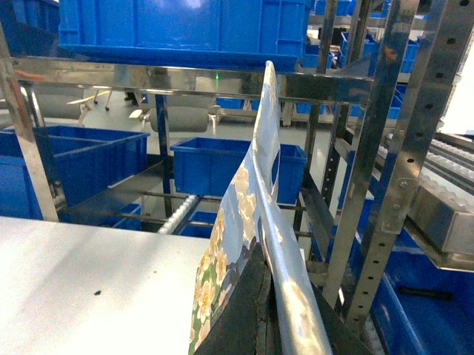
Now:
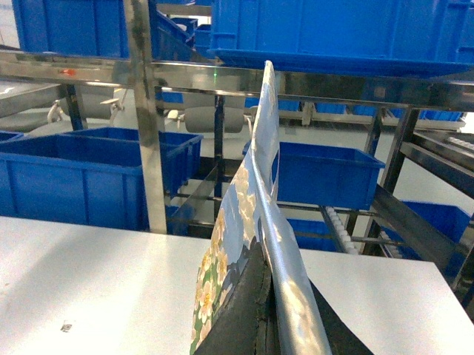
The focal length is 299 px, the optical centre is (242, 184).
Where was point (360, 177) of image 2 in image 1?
[283, 171]
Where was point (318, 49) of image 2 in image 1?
[154, 44]
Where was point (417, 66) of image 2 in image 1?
[245, 57]
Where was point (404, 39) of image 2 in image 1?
[232, 33]
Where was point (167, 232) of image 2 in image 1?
[61, 220]
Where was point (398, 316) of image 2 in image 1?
hidden
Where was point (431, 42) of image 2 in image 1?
[258, 35]
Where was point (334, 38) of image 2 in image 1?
[167, 33]
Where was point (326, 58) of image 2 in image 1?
[159, 52]
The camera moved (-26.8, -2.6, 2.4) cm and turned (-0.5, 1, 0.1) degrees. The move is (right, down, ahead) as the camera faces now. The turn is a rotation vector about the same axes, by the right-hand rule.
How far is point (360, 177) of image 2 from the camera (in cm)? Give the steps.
Same point in image 1: (283, 171)
Lens distortion: small
With the camera's turn undone = (283, 171) rotated by (0.5, -1, -0.1) degrees = (278, 168)
Parallax in x = 278 - 360 = -82 px
Pixels from centre = 278 - 242 = 36 px
Depth = (focal length * move right - pixels from centre * move ahead) / parallax = (299 * (-26.8) - 36 * 2.4) / (-82) = (-8013.2 - 86.4) / (-82) = -8099.6 / (-82) = 98.8 cm
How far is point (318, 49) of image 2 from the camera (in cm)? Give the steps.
Same point in image 1: (154, 44)
Lens distortion: small
With the camera's turn undone = (154, 44) rotated by (0.5, -1, -0.1) degrees = (148, 40)
Parallax in x = 148 - 318 = -170 px
Pixels from centre = 148 - 242 = -94 px
Depth = (focal length * move right - pixels from centre * move ahead) / parallax = (299 * (-26.8) - (-94) * 2.4) / (-170) = (-8013.2 - (-225.6)) / (-170) = -7787.6 / (-170) = 45.8 cm
